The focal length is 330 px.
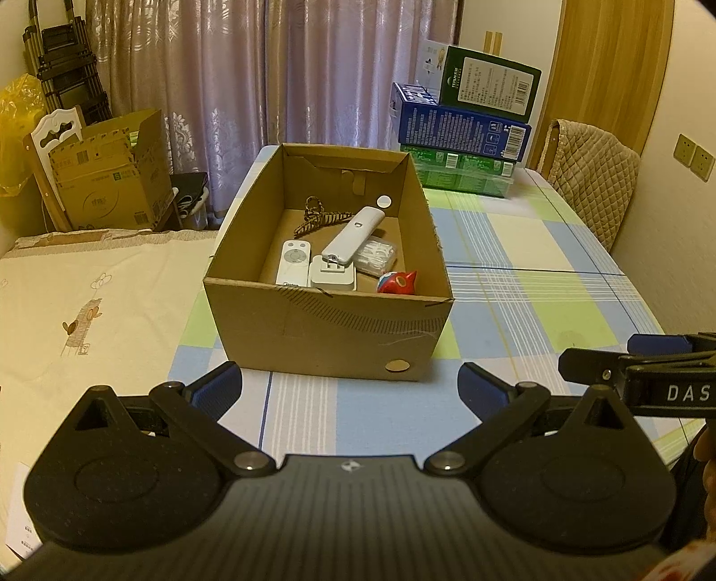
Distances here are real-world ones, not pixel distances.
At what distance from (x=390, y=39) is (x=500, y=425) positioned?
1.640 m

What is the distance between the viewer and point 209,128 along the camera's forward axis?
1506 millimetres

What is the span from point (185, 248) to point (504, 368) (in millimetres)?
903

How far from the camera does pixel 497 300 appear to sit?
46.6 cm

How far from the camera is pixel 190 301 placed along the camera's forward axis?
30.47 inches

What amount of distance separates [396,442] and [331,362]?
0.345 feet

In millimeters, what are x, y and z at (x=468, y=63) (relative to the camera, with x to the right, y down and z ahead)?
(220, -413, 499)

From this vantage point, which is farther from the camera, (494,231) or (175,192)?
(175,192)

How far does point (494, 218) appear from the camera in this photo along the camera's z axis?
637mm

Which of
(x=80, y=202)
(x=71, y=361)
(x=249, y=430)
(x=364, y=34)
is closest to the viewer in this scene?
(x=249, y=430)

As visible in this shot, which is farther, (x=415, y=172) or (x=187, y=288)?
(x=187, y=288)

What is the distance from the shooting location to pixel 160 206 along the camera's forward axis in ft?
3.686

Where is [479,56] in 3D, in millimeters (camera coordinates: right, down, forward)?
(240, -426, 487)

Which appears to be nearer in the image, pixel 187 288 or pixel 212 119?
pixel 187 288

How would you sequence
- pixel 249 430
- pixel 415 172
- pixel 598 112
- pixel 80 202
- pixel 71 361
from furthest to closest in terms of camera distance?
pixel 80 202, pixel 598 112, pixel 71 361, pixel 415 172, pixel 249 430

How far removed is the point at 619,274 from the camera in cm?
53.7

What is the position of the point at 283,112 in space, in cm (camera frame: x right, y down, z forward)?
(-32.5, -82.8, 144.6)

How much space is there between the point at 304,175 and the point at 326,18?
121.3cm

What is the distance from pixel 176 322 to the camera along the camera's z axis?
722 millimetres

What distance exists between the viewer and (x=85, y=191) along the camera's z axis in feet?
2.952

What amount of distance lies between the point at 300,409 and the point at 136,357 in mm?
541

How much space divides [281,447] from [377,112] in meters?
1.577

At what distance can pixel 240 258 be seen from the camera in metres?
0.368
